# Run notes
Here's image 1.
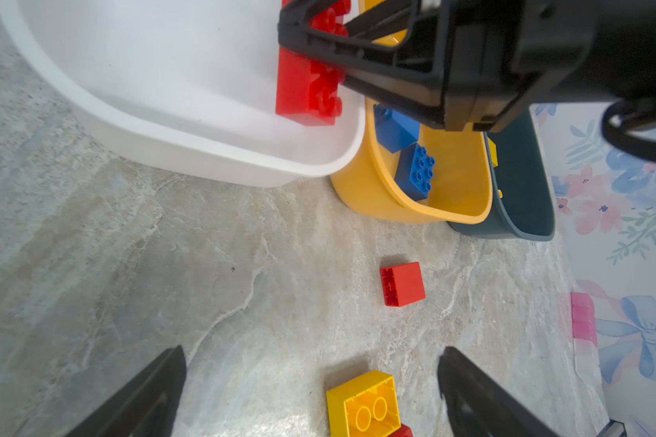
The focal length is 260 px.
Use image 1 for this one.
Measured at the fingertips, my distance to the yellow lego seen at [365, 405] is 0.11 m.
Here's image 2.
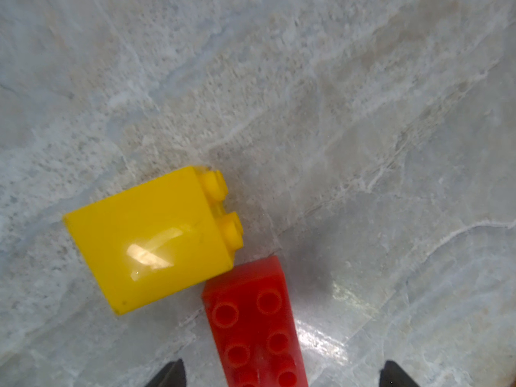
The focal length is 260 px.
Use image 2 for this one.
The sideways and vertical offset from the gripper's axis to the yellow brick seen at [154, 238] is 0.04 m left and 0.05 m up.
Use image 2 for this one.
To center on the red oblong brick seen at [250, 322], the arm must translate left.
